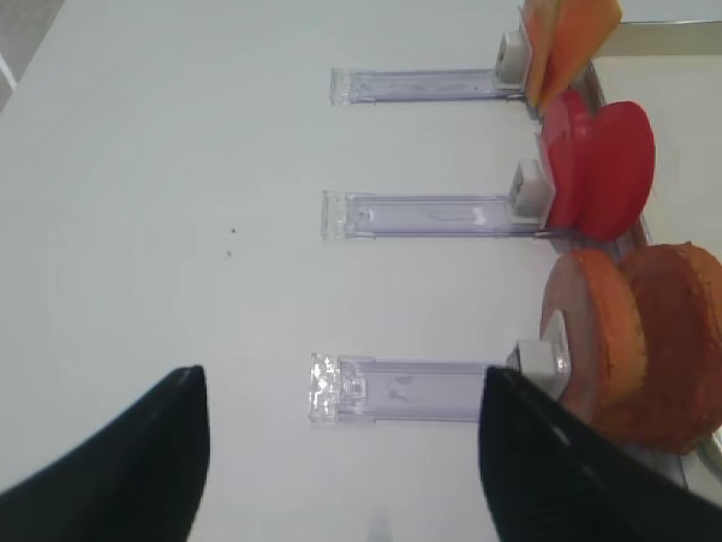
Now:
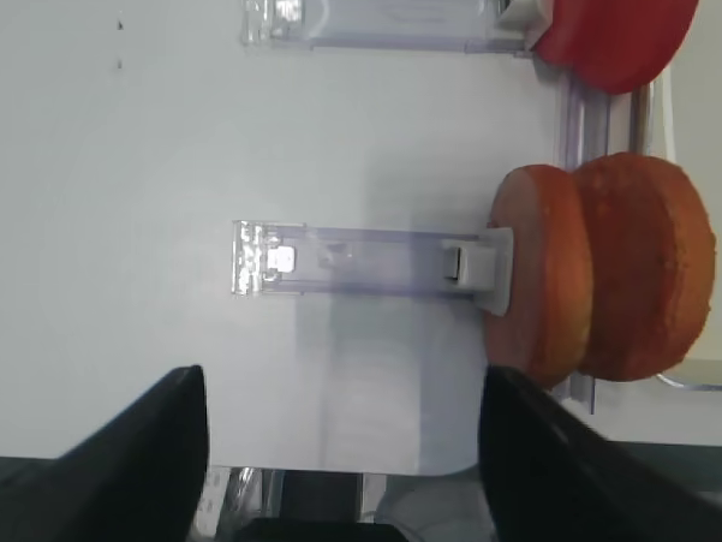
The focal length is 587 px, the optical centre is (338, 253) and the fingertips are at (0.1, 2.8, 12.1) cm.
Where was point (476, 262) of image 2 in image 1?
[535, 353]
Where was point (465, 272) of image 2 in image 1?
[526, 363]
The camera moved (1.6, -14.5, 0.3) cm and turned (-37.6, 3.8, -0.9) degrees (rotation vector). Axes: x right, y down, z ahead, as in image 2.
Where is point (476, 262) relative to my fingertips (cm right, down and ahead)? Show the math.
Same point in image 1: (535, 353)
Lens distortion: small
Corrected for the turn = (535, 353) rotated by (37.6, -3.8, 0.9) degrees = (512, -53)
Disparity in y = -53 - 262 = -315 px
Pixels from centre = -53 - 253 = -306 px
Depth = (focal length * move down - pixels from centre * move ahead) / disparity = (587 * (-14.5) - (-306) * 0.3) / (-315) = (-8511.5 - (-91.8)) / (-315) = -8419.7 / (-315) = 26.7 cm
Right of the camera = (x - centre x) * depth / focal length = (476 - 338) * 26.7 / 587 = 6.3 cm
Down from the camera = (y - centre y) * depth / focal length = (262 - 253) * 26.7 / 587 = 0.4 cm
From the fingertips = (right, down, depth) - fingertips = (6.3, 0.4, 26.7) - (0.1, 2.8, 12.1) = (6.2, -2.4, 14.6) cm
Between the fingers? no
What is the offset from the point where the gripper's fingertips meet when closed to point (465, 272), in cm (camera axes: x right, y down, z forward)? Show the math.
Same point in image 1: (526, 363)
Lens distortion: small
Corrected for the turn = (526, 363) rotated by (37.6, -3.8, 0.9) degrees = (500, -41)
Disparity in y = -41 - 272 = -313 px
Pixels from centre = -41 - 253 = -294 px
Depth = (focal length * move down - pixels from centre * move ahead) / disparity = (587 * (-14.5) - (-294) * 0.3) / (-313) = (-8511.5 - (-88.2)) / (-313) = -8423.3 / (-313) = 26.9 cm
Right of the camera = (x - centre x) * depth / focal length = (465 - 338) * 26.9 / 587 = 5.8 cm
Down from the camera = (y - centre y) * depth / focal length = (272 - 253) * 26.9 / 587 = 0.9 cm
From the fingertips = (right, down, depth) - fingertips = (5.8, 0.9, 26.9) - (0.1, 2.8, 12.1) = (5.7, -1.9, 14.8) cm
Between the fingers? no
